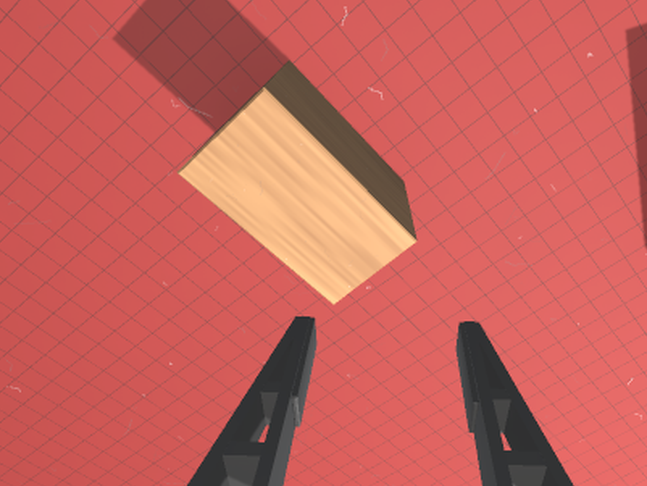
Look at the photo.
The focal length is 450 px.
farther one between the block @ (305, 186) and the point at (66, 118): the point at (66, 118)
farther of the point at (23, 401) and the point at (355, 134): the point at (23, 401)
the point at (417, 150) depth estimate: 253 millimeters
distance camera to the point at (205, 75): 242 millimeters
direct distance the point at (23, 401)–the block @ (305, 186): 313 millimeters
